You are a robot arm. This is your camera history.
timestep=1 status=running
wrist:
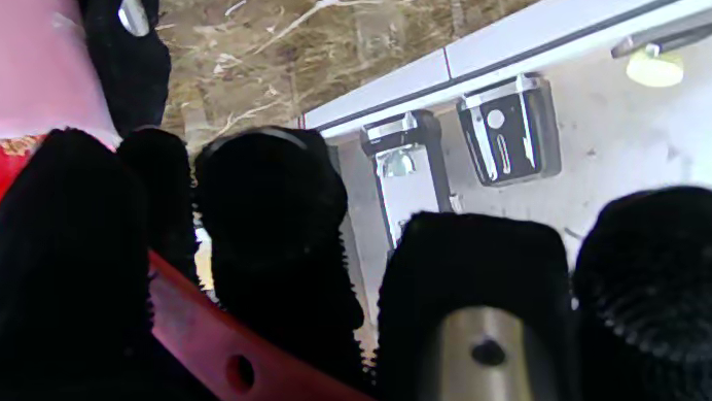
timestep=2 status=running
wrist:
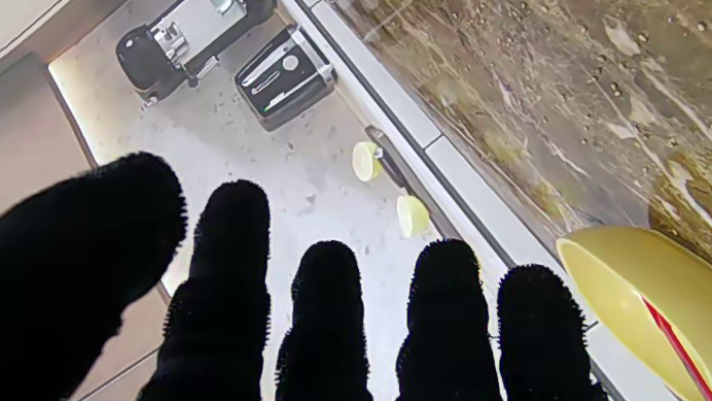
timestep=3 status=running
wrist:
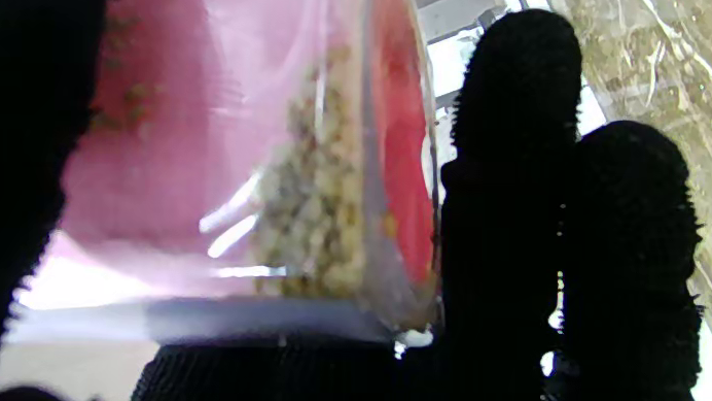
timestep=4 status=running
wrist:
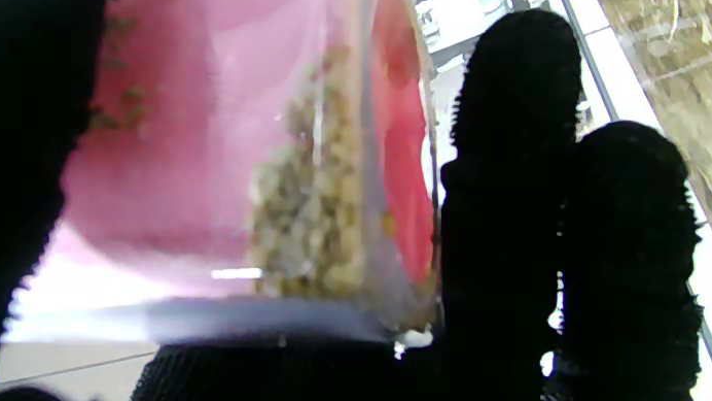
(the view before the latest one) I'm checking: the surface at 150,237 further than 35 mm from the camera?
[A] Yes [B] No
A
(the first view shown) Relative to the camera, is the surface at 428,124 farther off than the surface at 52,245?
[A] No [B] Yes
B
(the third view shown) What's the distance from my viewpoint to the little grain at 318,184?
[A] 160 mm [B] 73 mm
B
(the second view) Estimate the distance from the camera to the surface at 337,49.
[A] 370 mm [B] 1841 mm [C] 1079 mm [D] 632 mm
D
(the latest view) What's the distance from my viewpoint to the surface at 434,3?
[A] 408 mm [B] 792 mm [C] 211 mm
B
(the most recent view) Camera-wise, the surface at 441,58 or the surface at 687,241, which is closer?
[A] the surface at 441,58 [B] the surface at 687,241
B
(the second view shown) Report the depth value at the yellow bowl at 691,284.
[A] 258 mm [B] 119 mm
A
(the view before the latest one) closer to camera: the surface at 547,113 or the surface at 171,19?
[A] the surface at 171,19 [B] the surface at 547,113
A
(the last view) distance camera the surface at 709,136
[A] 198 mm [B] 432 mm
B
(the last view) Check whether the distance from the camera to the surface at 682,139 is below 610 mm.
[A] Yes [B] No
A
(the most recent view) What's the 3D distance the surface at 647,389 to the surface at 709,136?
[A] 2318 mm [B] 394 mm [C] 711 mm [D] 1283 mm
B
